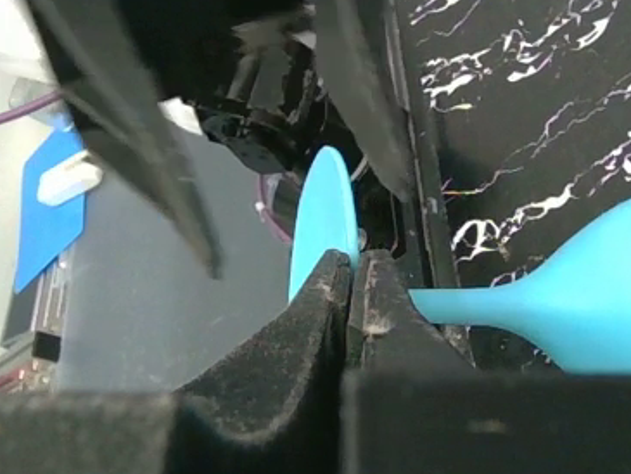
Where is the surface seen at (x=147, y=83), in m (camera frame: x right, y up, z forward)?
(-0.045, 0.042, 0.206)

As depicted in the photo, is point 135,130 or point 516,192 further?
point 516,192

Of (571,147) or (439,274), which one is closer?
(571,147)

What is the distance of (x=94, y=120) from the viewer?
0.783 feet

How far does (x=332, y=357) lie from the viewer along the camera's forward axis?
0.095 meters

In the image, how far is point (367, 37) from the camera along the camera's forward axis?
0.711 ft

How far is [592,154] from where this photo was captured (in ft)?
1.400

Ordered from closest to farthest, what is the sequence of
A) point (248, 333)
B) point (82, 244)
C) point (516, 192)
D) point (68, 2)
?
point (68, 2), point (516, 192), point (248, 333), point (82, 244)

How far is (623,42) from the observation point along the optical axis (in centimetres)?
43.6

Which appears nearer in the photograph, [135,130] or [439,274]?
[135,130]

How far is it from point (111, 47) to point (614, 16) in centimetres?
35.7

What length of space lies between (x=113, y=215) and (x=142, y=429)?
2.905 ft

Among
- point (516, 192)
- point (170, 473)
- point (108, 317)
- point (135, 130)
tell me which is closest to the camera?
point (170, 473)

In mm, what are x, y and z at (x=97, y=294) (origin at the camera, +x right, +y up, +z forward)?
(-233, -61, 847)

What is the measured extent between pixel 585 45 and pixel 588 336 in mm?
328

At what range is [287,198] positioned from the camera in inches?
24.60

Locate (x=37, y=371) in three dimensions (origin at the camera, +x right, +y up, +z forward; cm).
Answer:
(-29.9, -14.3, 86.2)

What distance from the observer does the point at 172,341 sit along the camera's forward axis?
0.699 meters

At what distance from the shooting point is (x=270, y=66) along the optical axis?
19.03 inches

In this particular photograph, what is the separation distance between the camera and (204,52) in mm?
252

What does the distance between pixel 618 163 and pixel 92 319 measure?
1.972ft

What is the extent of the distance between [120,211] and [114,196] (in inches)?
1.40

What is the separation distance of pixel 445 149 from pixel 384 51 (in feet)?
1.022
